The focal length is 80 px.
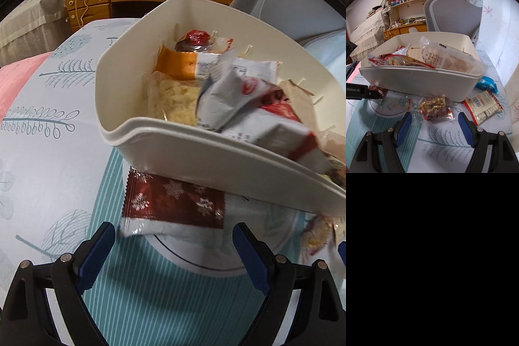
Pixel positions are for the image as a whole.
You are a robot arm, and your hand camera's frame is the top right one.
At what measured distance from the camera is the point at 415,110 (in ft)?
0.54

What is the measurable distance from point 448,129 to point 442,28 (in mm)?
510

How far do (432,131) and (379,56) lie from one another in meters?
0.21

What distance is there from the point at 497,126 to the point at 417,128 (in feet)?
0.57

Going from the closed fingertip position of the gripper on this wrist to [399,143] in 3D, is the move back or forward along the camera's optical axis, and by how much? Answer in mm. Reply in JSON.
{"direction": "back", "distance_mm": 65}

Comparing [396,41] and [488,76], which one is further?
[396,41]

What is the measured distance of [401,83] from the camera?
0.518 ft

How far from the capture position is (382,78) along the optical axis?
158mm

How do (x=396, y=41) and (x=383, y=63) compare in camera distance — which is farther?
(x=396, y=41)

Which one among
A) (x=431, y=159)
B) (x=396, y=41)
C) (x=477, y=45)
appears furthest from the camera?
(x=477, y=45)

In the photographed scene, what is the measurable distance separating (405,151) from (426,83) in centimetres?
13.4

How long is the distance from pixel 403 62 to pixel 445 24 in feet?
1.41

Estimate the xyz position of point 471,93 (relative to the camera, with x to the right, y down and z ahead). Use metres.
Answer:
(0.095, 0.015, 0.183)

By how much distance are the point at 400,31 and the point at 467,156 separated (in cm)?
135.8

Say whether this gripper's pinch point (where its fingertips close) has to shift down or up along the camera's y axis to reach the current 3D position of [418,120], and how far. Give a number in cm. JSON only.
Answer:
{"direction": "down", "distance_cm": 2.3}

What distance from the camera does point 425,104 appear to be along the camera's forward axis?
142mm

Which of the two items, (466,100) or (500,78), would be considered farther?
(500,78)

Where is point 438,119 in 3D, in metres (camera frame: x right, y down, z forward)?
(0.012, 0.065, 0.149)

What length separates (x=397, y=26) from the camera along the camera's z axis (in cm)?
90.8

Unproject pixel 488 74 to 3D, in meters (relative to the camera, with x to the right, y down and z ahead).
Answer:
(0.188, -0.042, 0.225)

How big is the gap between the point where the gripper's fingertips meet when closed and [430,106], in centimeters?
1.9

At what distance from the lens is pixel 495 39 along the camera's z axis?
0.792ft

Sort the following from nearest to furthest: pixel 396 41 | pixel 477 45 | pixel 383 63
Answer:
1. pixel 383 63
2. pixel 396 41
3. pixel 477 45

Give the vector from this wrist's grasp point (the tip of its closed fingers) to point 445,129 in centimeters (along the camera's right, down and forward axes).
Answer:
(1.8, 3.5, 0.8)

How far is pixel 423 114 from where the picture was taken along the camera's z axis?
13.6 cm

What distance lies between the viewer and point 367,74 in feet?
0.53

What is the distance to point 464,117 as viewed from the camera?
0.09 m
